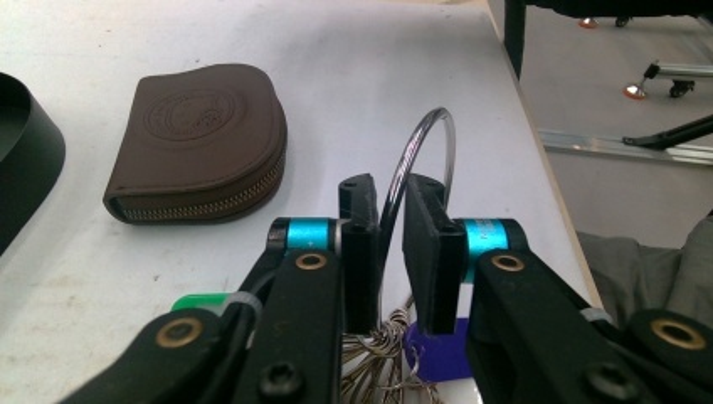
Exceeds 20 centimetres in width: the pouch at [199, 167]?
No
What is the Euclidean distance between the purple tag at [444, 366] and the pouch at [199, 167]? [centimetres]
Estimated: 13.7 centimetres.
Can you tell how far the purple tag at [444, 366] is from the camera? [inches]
About 5.2 inches.
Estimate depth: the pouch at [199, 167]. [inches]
Somewhere near 6.8 inches.
